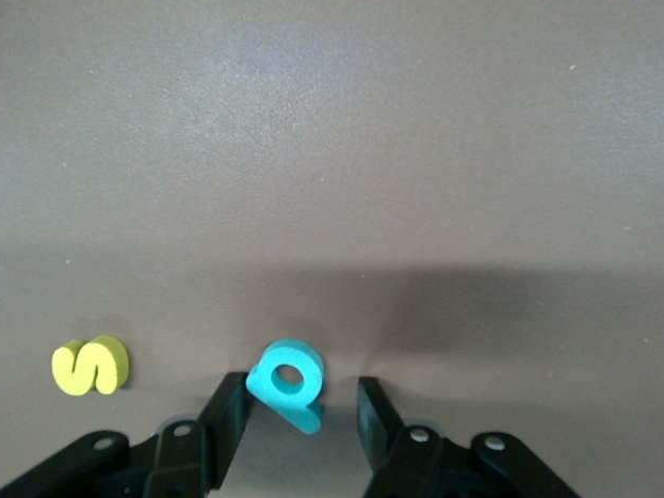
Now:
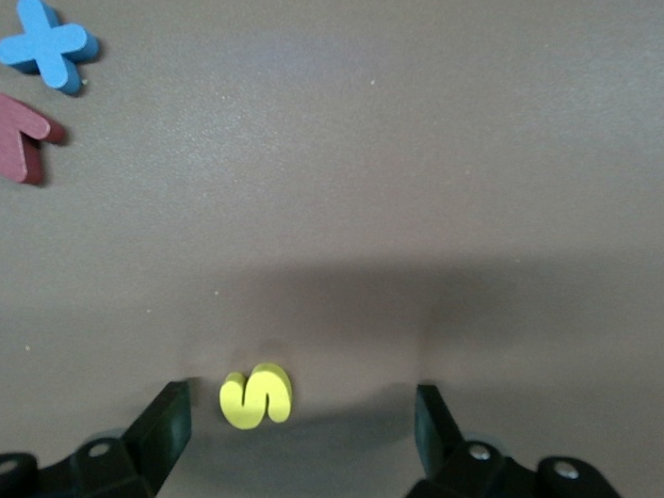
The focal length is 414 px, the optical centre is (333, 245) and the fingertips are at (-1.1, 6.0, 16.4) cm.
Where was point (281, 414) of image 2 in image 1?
[108, 387]
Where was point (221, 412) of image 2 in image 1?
[52, 376]
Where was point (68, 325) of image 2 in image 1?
out of view
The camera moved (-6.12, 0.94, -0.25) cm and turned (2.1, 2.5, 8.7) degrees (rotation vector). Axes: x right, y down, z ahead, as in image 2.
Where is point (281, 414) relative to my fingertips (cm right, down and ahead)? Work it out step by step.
In image 1: (108, 387)
Lens distortion: small
Corrected for the turn = (108, 387) rotated by (-2.1, -2.5, -8.7) degrees = (107, 443)
Parallax in x = 107 - 281 = -174 px
Pixels from centre = 107 - 333 = -226 px
Depth = (focal length * move right - pixels from centre * move ahead) / parallax = (414 * (-6.12) - (-226) * (-0.25)) / (-174) = (-2533.68 - 56.5) / (-174) = -2590.18 / (-174) = 14.9 cm
Right of the camera = (x - centre x) * depth / focal length = (281 - 333) * 14.9 / 414 = -1.9 cm
Down from the camera = (y - centre y) * depth / focal length = (414 - 245) * 14.9 / 414 = 6.1 cm
Offset = (right, down, depth) - fingertips = (-1.9, 6.1, 14.9) - (-1.1, 6.0, 16.4) = (-0.8, 0.1, -1.5) cm
Between the fingers? yes
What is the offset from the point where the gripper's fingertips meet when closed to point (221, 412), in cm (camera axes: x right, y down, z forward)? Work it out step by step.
In image 1: (52, 376)
Lens distortion: small
Corrected for the turn = (52, 376) rotated by (-2.1, -2.5, -8.7) degrees = (46, 442)
Parallax in x = 46 - 221 = -175 px
Pixels from centre = 46 - 333 = -287 px
Depth = (focal length * move right - pixels from centre * move ahead) / parallax = (414 * (-6.12) - (-287) * (-0.25)) / (-175) = (-2533.68 - 71.75) / (-175) = -2605.43 / (-175) = 14.9 cm
Right of the camera = (x - centre x) * depth / focal length = (221 - 333) * 14.9 / 414 = -4.0 cm
Down from the camera = (y - centre y) * depth / focal length = (412 - 245) * 14.9 / 414 = 6.0 cm
Offset = (right, down, depth) - fingertips = (-4.0, 6.0, 14.9) - (-1.1, 6.0, 16.4) = (-2.9, 0.0, -1.5) cm
Between the fingers? maybe
